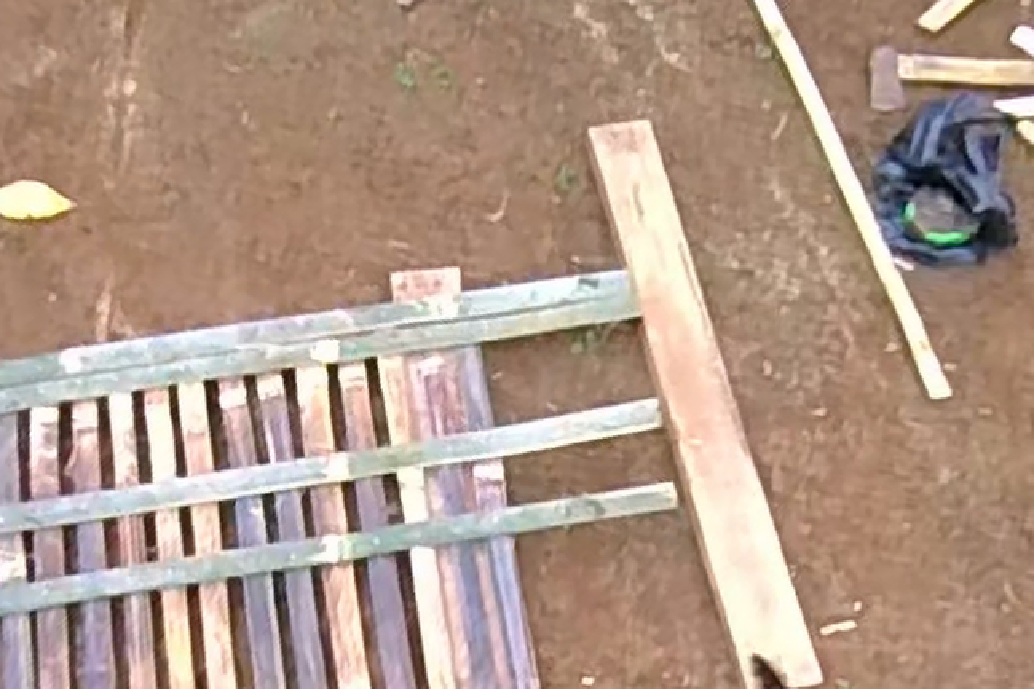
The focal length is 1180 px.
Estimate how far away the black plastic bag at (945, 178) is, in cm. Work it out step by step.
Opposite edges: (950, 94), (950, 266)
True size ~ 21.5 cm
Size in the image = 266 - 94 = 172 px
Depth = focal length * true size / size in the image = 1180 * 21.5 / 172 = 147.5 cm
